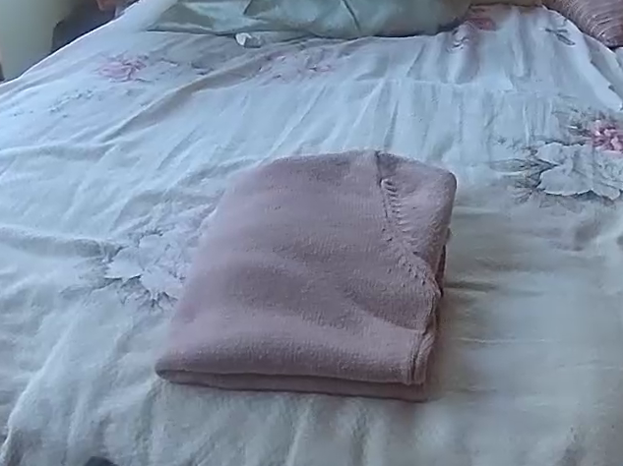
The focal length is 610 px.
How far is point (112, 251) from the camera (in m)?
0.586
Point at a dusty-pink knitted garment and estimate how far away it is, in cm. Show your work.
Pixel: (315, 277)
Opposite edges: (194, 255), (440, 288)
Size in the image = √((440 - 194)² + (288 - 255)²) = 248 px
Actual size ≈ 21.8 cm
Distance = focal length × actual size / size in the image = 610 × 21.8 / 248 = 53.6 cm
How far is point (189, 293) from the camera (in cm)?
50.5
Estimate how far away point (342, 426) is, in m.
0.442
